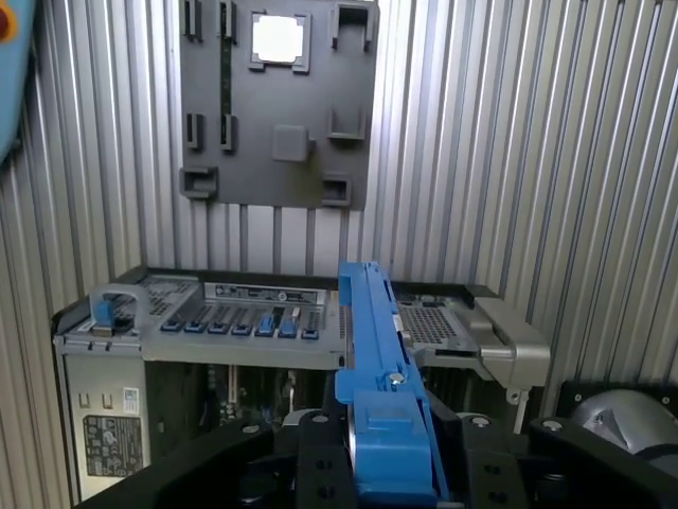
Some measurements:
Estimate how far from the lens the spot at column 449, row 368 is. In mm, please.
513
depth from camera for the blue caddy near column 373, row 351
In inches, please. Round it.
6
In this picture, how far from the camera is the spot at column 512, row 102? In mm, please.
473
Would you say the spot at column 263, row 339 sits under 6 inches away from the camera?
nope
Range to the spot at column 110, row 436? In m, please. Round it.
0.36
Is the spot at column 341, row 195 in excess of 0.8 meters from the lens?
nope
